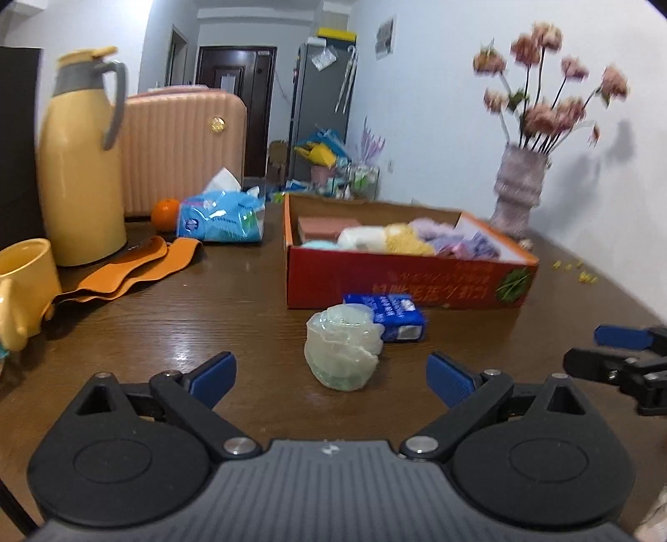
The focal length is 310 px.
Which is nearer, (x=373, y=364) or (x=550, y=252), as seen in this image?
(x=373, y=364)

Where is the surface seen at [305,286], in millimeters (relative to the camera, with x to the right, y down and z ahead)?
(-27, 8, 313)

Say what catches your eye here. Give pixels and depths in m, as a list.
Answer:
- blue tissue pack (388, 315): 0.288 m
- yellow jug (79, 167): 0.289 m
- blue tissue bag (221, 215): 0.432 m
- red cardboard box (400, 279): 0.326 m

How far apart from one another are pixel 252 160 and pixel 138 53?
2764 mm

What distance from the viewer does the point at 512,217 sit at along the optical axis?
70.3cm

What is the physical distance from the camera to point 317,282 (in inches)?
12.30

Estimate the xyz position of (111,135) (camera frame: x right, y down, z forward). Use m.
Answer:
(-0.291, -0.188, 0.300)

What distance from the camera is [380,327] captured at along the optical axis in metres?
0.236

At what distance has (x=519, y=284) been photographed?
35.9 centimetres

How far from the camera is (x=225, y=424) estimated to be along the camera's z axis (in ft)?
0.219

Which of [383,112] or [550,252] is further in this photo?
[383,112]

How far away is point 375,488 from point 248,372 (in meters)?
0.210

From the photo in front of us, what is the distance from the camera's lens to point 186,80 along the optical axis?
328.1 cm

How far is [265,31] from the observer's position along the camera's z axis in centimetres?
343.4

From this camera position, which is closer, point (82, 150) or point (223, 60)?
point (82, 150)

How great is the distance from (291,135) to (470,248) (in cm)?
291.0

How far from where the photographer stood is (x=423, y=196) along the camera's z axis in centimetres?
158.7

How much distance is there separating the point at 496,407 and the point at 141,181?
23.65 inches
